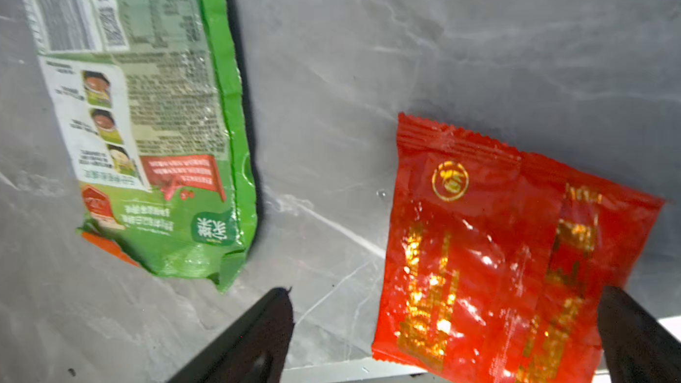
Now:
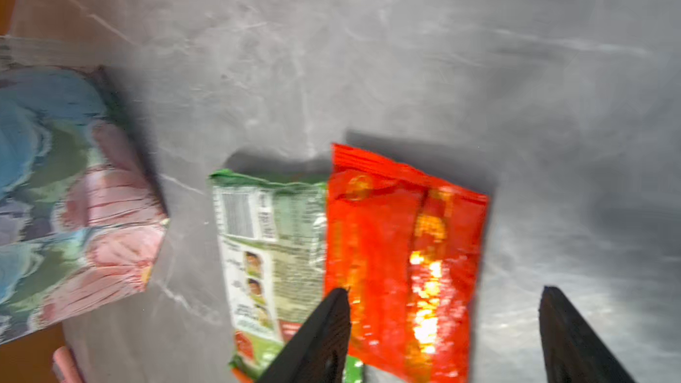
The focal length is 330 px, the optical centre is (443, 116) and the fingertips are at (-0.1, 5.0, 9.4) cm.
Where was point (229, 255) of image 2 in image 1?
[59, 81]
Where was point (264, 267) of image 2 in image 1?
[114, 89]
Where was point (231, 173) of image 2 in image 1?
out of view
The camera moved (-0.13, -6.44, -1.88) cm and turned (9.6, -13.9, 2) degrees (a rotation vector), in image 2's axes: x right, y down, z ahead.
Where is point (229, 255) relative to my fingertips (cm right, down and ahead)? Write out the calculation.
Match in image 1: (59, 81)
Lens distortion: small, but non-square pixels can throw off triangulation
Estimated depth ≈ 21.5 cm
Right of the camera ≈ -13.9 cm
Down from the camera ≈ 8.5 cm
From the fingertips = (right, down, depth) - fingertips = (-13.9, 8.5, 21.5) - (-0.1, 5.0, 9.4) = (-13.8, 3.5, 12.1) cm
Between the fingers? no
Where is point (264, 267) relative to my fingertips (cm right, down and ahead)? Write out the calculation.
Match in image 1: (114, 89)
Lens distortion: small, but non-square pixels can throw off triangulation
Estimated depth ≈ 19.9 cm
Right of the camera ≈ -10.8 cm
Down from the camera ≈ 8.5 cm
From the fingertips = (right, down, depth) - fingertips = (-10.8, 8.5, 19.9) - (-0.1, 5.0, 9.4) = (-10.7, 3.5, 10.5) cm
Between the fingers? no
